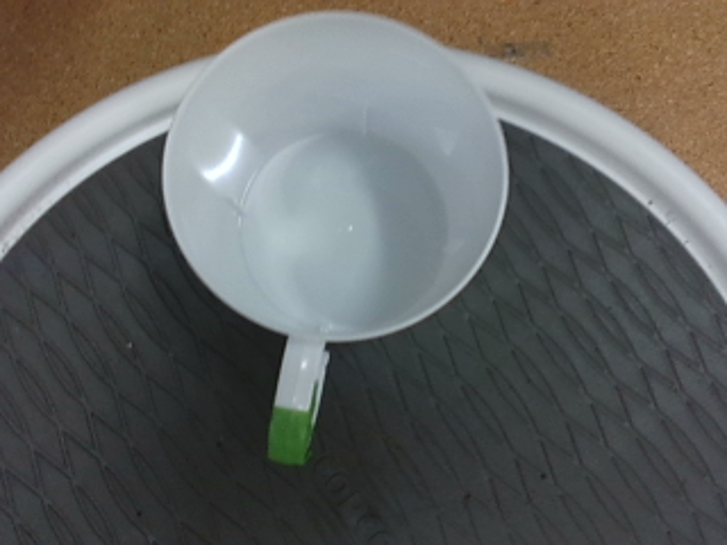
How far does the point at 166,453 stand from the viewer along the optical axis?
0.214 metres

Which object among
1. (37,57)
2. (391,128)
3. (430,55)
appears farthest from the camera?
(37,57)

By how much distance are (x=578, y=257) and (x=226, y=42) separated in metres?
0.285

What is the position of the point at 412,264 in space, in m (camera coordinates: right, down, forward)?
(0.012, -0.002, 0.214)

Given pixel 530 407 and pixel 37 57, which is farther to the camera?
pixel 37 57

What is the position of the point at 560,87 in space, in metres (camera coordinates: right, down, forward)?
(0.060, -0.060, 0.226)

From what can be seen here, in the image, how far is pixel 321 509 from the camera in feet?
0.693

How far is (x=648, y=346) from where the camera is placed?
0.221m

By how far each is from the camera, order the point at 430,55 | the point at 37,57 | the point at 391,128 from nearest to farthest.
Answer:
the point at 430,55 → the point at 391,128 → the point at 37,57

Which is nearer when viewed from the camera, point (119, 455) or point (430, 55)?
point (430, 55)

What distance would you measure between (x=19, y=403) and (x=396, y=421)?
0.116 meters

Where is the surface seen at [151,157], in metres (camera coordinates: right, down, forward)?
(-0.073, -0.037, 0.229)

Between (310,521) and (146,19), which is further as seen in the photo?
(146,19)

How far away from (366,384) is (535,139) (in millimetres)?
98

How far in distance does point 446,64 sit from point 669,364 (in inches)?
5.02

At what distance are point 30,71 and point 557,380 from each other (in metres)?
0.362

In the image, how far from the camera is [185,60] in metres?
0.420

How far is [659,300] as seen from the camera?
0.224 meters

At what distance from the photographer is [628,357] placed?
0.221 metres

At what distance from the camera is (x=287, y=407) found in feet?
0.479

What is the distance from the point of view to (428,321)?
0.222 m

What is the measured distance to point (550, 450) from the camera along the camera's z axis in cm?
21.5

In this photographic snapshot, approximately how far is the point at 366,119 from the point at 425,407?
0.295ft
